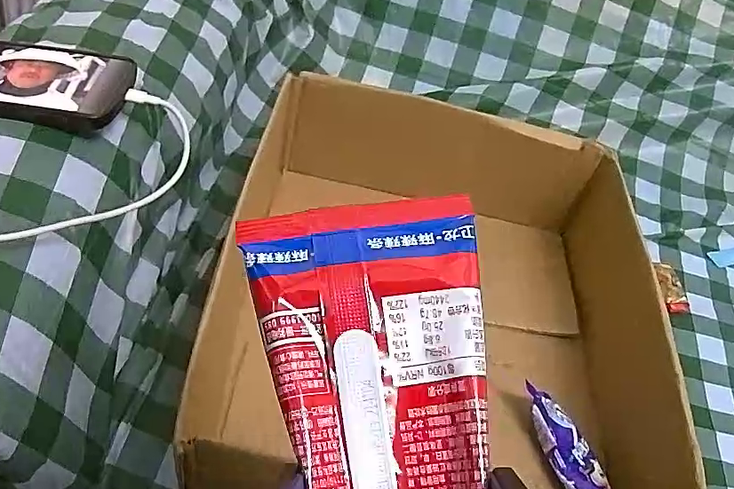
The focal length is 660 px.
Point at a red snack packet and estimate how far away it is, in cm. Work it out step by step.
Position in the image: (368, 294)
Edge pixels: (297, 455), (486, 426)
Span in the image = sqrt((486 - 297)^2 + (455 - 426)^2) = 191 px
True span: about 4.4 cm
Depth = focal length * true span / span in the image = 660 * 4.4 / 191 = 15.2 cm
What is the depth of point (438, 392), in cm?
15.4
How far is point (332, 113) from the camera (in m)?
0.51
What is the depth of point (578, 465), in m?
0.40
